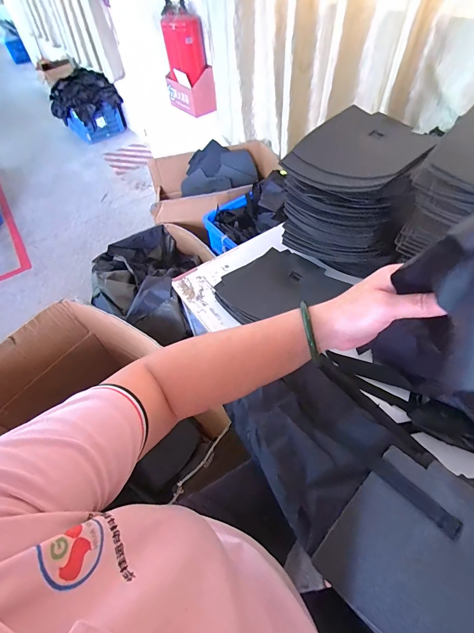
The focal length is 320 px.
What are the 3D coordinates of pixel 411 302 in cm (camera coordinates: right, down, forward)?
(15.1, -1.2, 27.6)

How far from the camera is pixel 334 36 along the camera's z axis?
931 mm

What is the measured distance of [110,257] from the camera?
3.944ft

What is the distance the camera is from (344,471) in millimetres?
444

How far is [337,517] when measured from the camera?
418 mm

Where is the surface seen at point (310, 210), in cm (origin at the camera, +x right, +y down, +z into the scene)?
(15.7, -22.5, 68.0)

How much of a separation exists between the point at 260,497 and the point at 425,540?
0.26 m

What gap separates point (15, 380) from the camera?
38.22 inches

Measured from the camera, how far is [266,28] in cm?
120.3

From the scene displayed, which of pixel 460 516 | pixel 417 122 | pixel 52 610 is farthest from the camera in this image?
pixel 417 122

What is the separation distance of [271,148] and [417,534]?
5.103 ft

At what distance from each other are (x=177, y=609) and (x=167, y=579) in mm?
18

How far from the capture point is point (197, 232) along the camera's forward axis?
1427mm

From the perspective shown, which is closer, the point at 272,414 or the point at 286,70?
the point at 272,414

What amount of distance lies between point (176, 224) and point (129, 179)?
1.36 metres

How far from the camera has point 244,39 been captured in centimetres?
126.0

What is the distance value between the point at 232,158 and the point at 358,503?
1.51 m

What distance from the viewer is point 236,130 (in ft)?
5.03

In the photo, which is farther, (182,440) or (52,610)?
(182,440)

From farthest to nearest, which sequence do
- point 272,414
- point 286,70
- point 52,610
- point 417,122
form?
point 286,70 → point 417,122 → point 272,414 → point 52,610

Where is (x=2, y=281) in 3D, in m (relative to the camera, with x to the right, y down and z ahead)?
(-1.417, -0.211, 1.928)

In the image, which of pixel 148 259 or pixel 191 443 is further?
pixel 148 259
